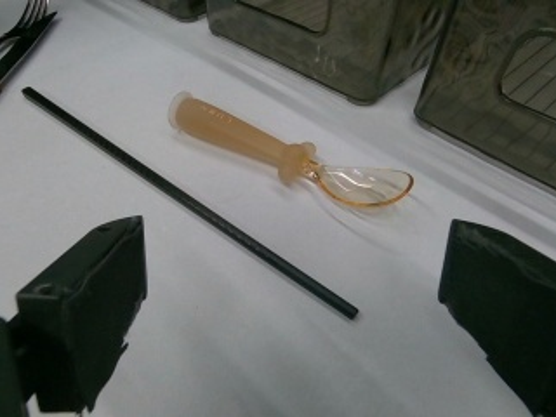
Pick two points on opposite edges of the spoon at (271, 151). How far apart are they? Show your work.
Physical size ~ 13.0 cm
Endpoints: (169, 114), (399, 198)
Size in the image = sqrt((399 - 169)**2 + (198 - 114)**2) = 245 px
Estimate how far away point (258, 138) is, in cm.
18.9
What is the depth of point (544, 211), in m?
0.17
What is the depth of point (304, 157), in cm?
18.0
